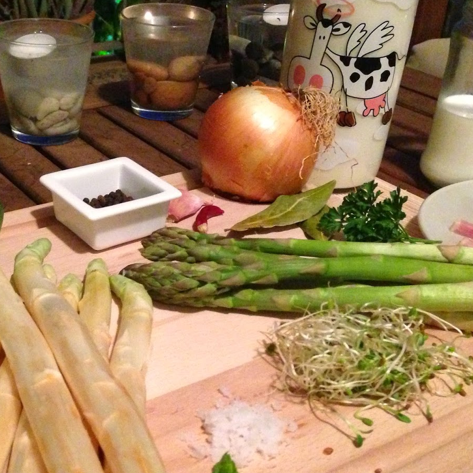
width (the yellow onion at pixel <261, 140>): 2.9 inches
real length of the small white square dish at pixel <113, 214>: 3.0 inches
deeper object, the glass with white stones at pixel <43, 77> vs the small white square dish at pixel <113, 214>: the glass with white stones
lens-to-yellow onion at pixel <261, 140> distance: 25.3 inches
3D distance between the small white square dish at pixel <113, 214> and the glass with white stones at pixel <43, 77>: 7.0 inches
